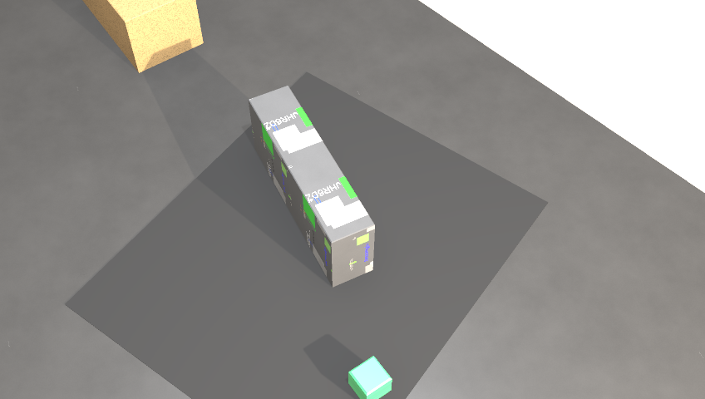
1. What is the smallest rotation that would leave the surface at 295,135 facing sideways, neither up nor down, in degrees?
90°
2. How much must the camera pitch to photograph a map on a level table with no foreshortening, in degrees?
36°
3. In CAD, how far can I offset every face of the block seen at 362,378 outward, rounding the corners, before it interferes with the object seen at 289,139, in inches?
3 in
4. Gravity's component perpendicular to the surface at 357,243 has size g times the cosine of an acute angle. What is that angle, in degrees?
90°
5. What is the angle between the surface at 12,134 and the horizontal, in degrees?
0°
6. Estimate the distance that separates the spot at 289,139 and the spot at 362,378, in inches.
9 in
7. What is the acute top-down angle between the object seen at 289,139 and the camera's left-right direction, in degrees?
63°
